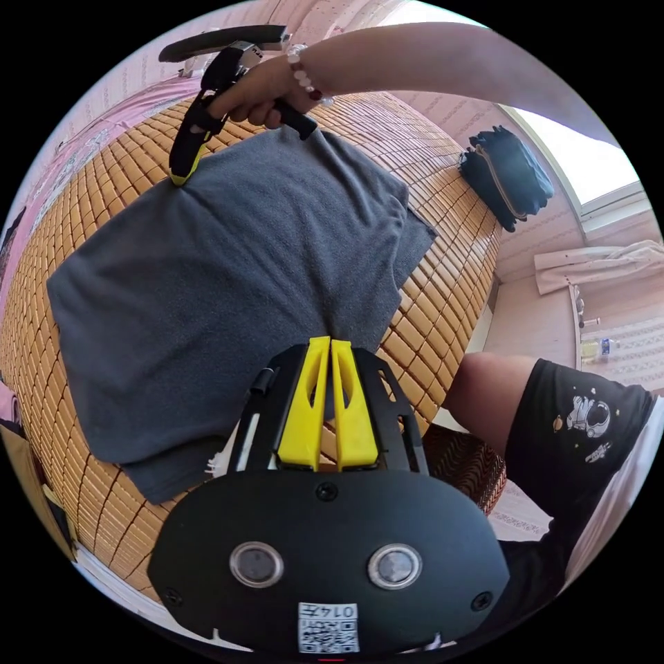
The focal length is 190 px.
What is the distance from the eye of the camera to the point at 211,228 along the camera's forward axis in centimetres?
14.7

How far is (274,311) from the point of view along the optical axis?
157mm

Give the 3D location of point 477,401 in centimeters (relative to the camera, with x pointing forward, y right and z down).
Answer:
(25.6, 23.2, 10.1)

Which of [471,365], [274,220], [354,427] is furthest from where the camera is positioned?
[471,365]

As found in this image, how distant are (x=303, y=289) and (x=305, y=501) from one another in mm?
154

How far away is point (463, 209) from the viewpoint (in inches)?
12.17

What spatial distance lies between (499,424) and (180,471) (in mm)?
389

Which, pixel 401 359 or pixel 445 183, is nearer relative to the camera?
pixel 401 359

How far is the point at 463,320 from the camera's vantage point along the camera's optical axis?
254mm

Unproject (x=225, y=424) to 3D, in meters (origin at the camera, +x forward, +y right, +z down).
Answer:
(0.133, -0.086, 0.068)

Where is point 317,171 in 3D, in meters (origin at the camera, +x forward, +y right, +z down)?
(0.191, -0.021, -0.209)

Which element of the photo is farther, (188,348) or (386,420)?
(188,348)

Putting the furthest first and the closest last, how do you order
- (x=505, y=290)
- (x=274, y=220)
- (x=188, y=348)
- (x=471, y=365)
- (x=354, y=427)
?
(x=505, y=290) → (x=471, y=365) → (x=274, y=220) → (x=188, y=348) → (x=354, y=427)

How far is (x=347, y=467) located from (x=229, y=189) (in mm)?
255

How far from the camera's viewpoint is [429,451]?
352 millimetres

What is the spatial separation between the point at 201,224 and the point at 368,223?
17.9 centimetres

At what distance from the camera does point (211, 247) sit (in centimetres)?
14.6

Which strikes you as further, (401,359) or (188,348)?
(401,359)

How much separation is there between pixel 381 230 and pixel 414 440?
0.718 feet

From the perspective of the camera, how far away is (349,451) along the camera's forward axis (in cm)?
6.3

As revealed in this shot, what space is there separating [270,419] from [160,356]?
126mm

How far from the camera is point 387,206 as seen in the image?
0.22 metres

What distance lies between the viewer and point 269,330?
6.05 inches
